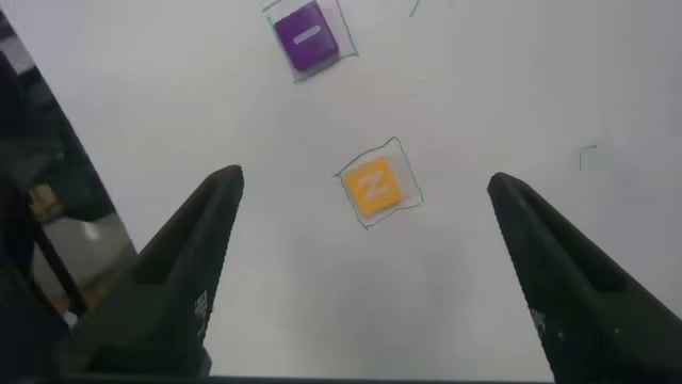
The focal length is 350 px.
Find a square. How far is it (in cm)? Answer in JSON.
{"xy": [370, 180], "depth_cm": 23.2}
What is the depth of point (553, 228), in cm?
9.8
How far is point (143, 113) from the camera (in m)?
0.237
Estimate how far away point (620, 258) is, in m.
0.250
